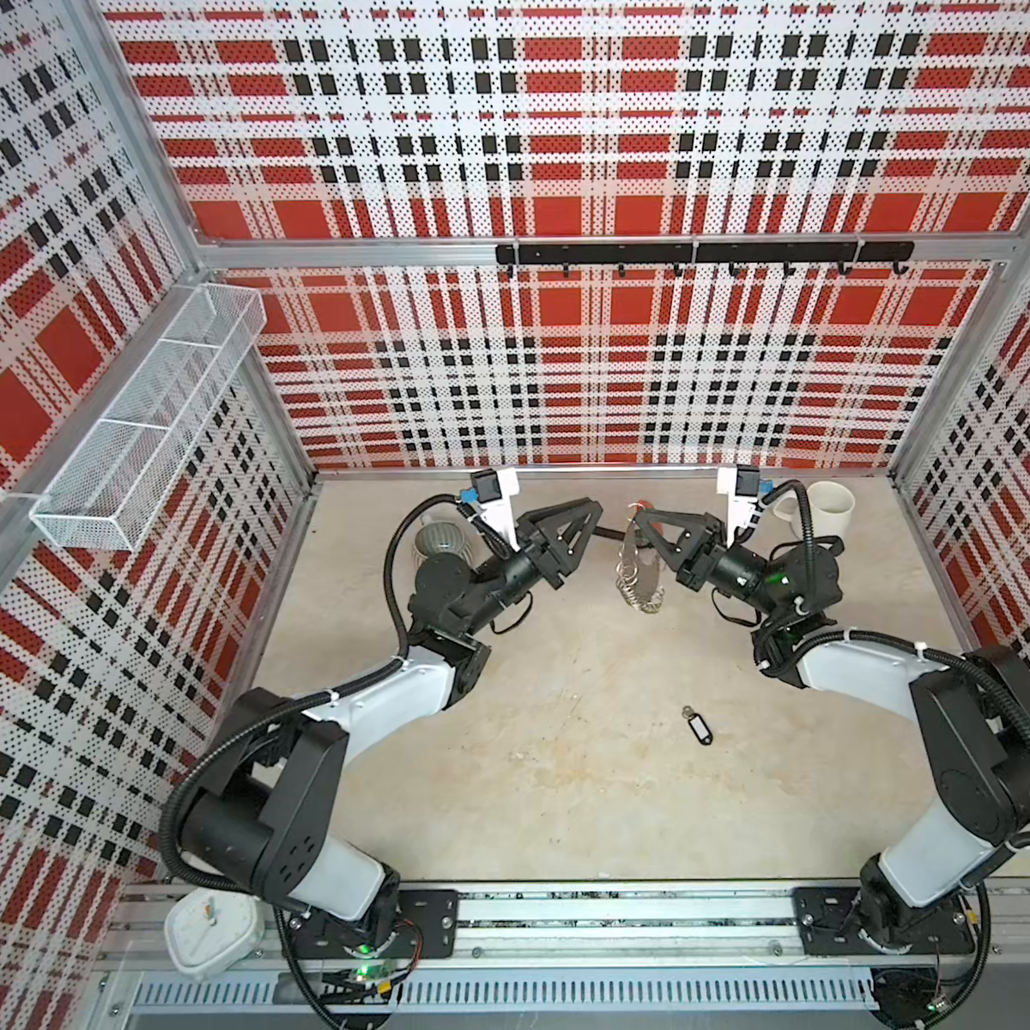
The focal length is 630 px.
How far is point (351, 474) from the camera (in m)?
1.305
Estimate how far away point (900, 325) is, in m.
1.044
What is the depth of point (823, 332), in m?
1.065
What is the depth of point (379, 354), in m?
1.091
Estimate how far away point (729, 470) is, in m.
0.701
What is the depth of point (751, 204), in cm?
89.4
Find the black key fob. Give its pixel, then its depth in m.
(695, 721), 0.908 m
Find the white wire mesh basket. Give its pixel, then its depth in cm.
(163, 403), 80.3 cm
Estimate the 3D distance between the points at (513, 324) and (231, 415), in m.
0.497
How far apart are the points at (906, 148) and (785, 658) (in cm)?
69.7
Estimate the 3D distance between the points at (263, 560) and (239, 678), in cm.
22.4
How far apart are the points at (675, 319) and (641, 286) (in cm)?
8.7
